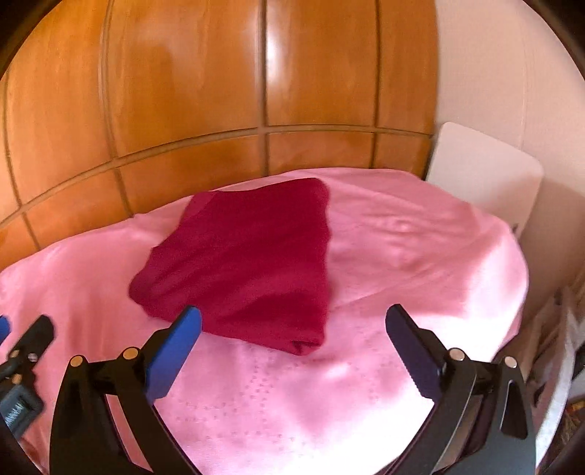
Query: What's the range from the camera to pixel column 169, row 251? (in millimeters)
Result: About 239 millimeters.
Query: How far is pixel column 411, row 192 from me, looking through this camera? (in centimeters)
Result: Estimated at 50.1 centimeters.
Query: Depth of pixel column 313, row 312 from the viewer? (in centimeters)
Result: Somewhere near 20.3 centimeters.
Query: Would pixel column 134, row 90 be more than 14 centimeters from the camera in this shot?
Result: yep
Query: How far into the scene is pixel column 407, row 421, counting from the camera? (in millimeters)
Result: Pixel column 407, row 421 sits about 130 millimeters away.
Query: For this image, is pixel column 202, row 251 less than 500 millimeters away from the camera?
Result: yep
